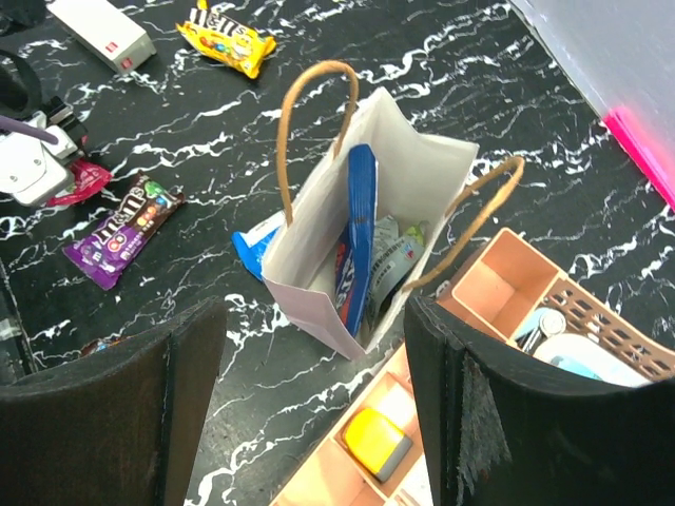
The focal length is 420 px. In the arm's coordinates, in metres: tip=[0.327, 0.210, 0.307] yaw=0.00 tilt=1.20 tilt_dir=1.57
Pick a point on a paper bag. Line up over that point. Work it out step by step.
Paper bag: at (425, 168)
Going straight down, the gripper lands at: (322, 362)
Offset right in the picture ≈ 0.075 m
Offset up in the picture ≈ 0.123 m
Picture right, in the arm's axes = (cos(yaw), sin(yaw)) = (cos(0.00), sin(0.00)) = (1.000, 0.000)
Picture up, in the arm's axes = (-sin(yaw), cos(yaw)) = (0.000, 1.000)
Move = offset right * picture right + offset up * picture up = 0.075 * (1.000, 0.000) + 0.123 * (0.000, 1.000) = (0.075, 0.123) m
Goal = tip + move = (0.327, 0.210) + (0.075, 0.123) = (0.402, 0.333) m
Length of the move = sqrt(0.075^2 + 0.123^2) = 0.144 m
Lined up before the move (within 0.02 m)? 0.144 >= 0.02, so no
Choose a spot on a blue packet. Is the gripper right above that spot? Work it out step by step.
Blue packet: at (354, 242)
Going straight down, the gripper lands at: (322, 362)
Offset right in the picture ≈ 0.023 m
Offset up in the picture ≈ 0.066 m
Picture right, in the arm's axes = (cos(yaw), sin(yaw)) = (cos(0.00), sin(0.00)) = (1.000, 0.000)
Picture up, in the arm's axes = (-sin(yaw), cos(yaw)) = (0.000, 1.000)
Move = offset right * picture right + offset up * picture up = 0.023 * (1.000, 0.000) + 0.066 * (0.000, 1.000) = (0.023, 0.066) m
Goal = tip + move = (0.327, 0.210) + (0.023, 0.066) = (0.350, 0.276) m
Length of the move = sqrt(0.023^2 + 0.066^2) = 0.070 m
Lined up (within 0.02 m)? 0.070 >= 0.02, so no
